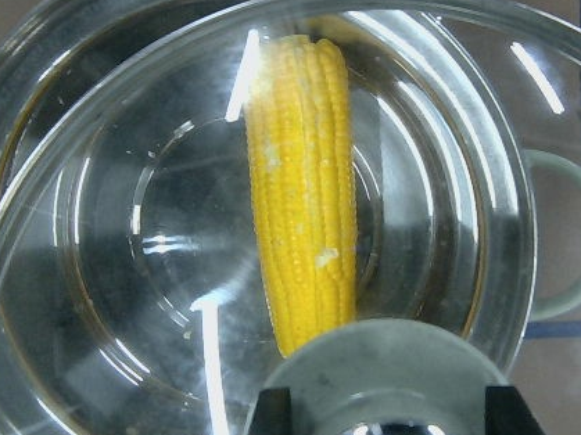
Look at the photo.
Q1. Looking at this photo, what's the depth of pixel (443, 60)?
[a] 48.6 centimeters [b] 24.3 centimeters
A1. [b] 24.3 centimeters

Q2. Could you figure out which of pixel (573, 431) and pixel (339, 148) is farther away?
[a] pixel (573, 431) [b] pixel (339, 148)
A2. [a] pixel (573, 431)

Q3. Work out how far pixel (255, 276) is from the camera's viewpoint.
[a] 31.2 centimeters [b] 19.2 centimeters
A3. [a] 31.2 centimeters

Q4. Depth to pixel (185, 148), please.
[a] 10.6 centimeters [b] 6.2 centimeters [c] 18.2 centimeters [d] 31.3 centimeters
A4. [d] 31.3 centimeters

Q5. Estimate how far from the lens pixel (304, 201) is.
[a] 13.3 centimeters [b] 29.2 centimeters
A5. [b] 29.2 centimeters

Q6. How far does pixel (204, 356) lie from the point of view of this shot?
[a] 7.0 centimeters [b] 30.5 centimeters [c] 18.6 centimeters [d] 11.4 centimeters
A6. [b] 30.5 centimeters

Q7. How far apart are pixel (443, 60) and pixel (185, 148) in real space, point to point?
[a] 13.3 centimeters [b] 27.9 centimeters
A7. [a] 13.3 centimeters

